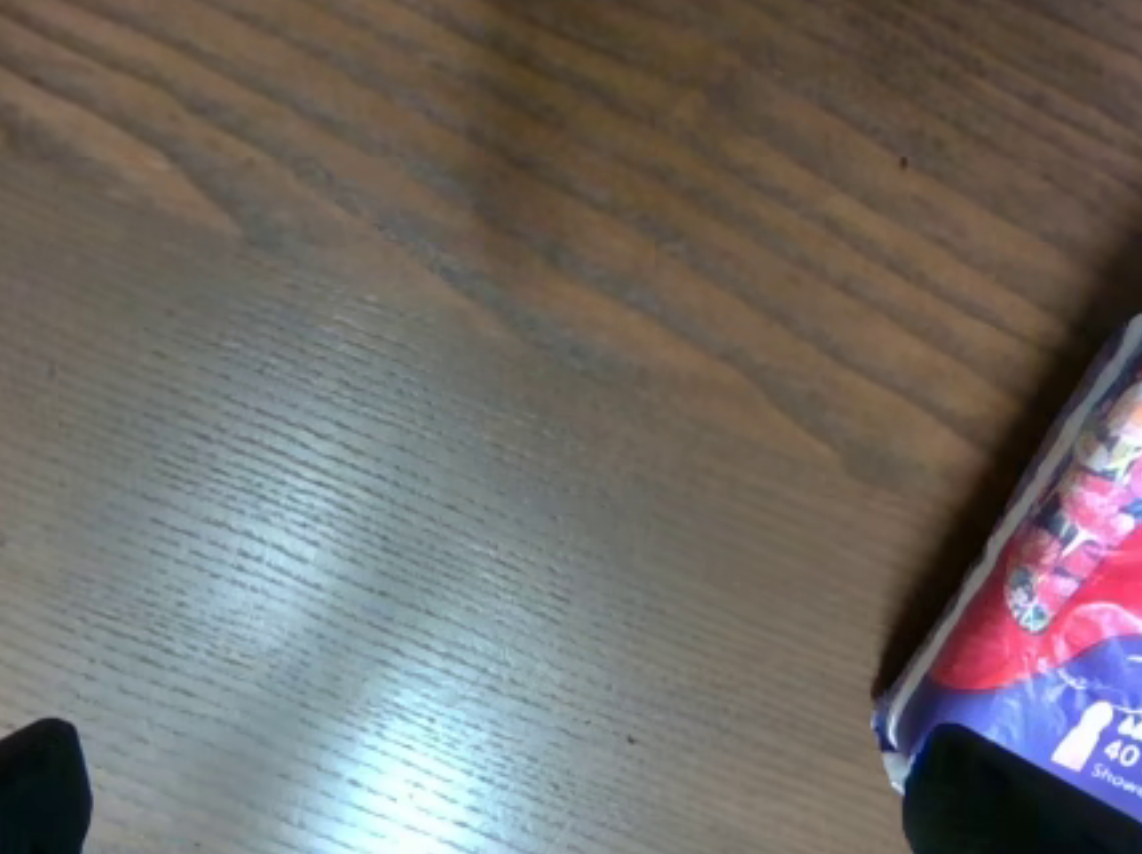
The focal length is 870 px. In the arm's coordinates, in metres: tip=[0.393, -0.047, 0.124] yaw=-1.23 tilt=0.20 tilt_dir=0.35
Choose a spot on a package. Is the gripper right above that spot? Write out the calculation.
Package: at (1127, 653)
Where the gripper would land: (486, 470)
Gap right in the picture ≈ 0.130 m
Gap up in the picture ≈ -0.023 m
Picture right, in the arm's axes = (cos(yaw), sin(yaw)) = (cos(-1.23), sin(-1.23)) = (0.334, -0.942)
Picture up, in the arm's axes = (-sin(yaw), cos(yaw)) = (0.942, 0.334)
Move = gap right × picture right + gap up × picture up = 0.130 × (0.334, -0.942) + (-0.023) × (0.942, 0.334) = (0.022, -0.130) m
Target = tip + move = (0.393, -0.047) + (0.022, -0.130) = (0.415, -0.177) m
Length of the move = √(0.022² + (-0.130)²) = 0.132 m
Lined up (within 0.02 m)? 0.132 ≥ 0.02, so no
